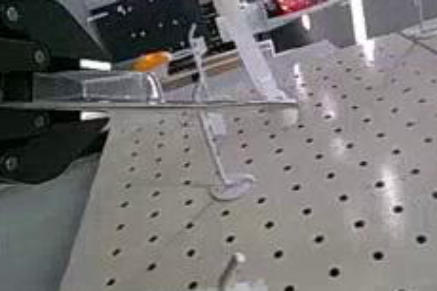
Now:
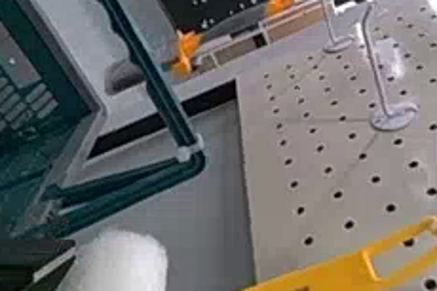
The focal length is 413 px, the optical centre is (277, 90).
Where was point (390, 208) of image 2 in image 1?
[192, 285]
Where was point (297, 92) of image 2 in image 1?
[158, 150]
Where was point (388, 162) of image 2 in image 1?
[209, 235]
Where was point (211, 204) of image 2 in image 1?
[43, 266]
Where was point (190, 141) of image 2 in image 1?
out of view
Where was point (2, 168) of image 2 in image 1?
out of view
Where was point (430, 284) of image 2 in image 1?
out of view
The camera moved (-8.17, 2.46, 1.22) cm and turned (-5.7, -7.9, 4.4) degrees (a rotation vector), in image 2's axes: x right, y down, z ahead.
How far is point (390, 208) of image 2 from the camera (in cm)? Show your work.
In image 1: (192, 285)
Lens distortion: small
With the camera's turn undone = (192, 285) rotated by (5.7, 7.9, -4.4) degrees = (265, 238)
Shift in x = 265 − 390 = -125 px
Pixels from centre = 265 − 277 = -12 px
Depth = (focal length × move right − pixels from centre × move ahead) ÷ shift = (413 × (-8.17) − (-12) × 1.22) ÷ (-125) = (-3374.21 − (-14.64)) ÷ (-125) = -3359.57 ÷ (-125) = 26.9 cm
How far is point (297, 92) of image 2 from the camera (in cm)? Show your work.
In image 1: (158, 150)
Lens distortion: small
With the camera's turn undone = (158, 150) rotated by (5.7, 7.9, -4.4) degrees = (222, 114)
Shift in x = 222 − 297 = -75 px
Pixels from centre = 222 − 277 = -55 px
Depth = (focal length × move right − pixels from centre × move ahead) ÷ shift = (413 × (-8.17) − (-55) × 1.22) ÷ (-75) = (-3374.21 − (-67.1)) ÷ (-75) = -3307.11 ÷ (-75) = 44.1 cm
